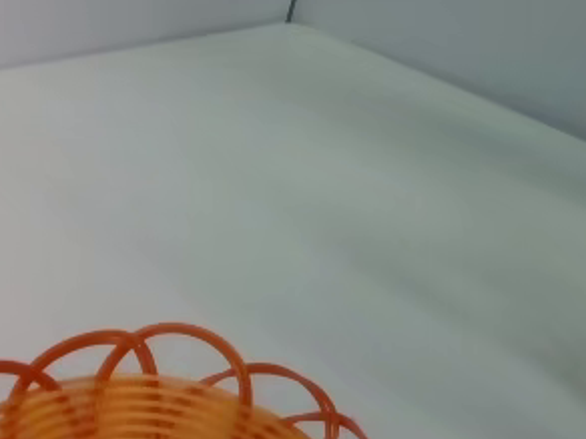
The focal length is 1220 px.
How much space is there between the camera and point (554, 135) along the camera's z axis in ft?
2.951

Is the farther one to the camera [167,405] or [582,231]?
[582,231]

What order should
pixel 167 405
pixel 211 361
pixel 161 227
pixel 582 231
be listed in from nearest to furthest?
1. pixel 167 405
2. pixel 211 361
3. pixel 161 227
4. pixel 582 231

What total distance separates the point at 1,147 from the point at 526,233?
29.4 cm

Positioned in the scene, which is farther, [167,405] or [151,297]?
[151,297]

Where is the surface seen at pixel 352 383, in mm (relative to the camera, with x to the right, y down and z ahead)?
(24, 67, 499)

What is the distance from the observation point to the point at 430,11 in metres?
0.966

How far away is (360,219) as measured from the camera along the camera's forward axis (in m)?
0.657

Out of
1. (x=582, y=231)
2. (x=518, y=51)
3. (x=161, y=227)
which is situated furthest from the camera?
(x=518, y=51)

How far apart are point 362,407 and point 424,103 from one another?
0.435m

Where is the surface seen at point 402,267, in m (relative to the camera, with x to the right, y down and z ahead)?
(0.055, 0.024, 0.616)

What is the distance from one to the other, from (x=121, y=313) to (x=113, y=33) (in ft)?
1.095

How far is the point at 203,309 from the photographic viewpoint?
1.721ft

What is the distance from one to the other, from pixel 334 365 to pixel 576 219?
0.963 feet

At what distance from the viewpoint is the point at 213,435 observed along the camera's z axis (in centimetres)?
37.1

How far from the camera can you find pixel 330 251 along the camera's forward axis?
0.610 meters

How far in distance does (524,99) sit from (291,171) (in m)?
0.322

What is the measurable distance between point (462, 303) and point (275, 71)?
315 millimetres

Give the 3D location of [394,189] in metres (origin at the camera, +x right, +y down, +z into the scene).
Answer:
(0.059, -0.018, 0.711)

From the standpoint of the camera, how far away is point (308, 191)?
0.674 metres

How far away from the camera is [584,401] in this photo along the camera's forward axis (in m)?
0.536

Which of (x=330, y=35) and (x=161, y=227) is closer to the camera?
(x=161, y=227)

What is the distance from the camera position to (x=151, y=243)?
567 mm
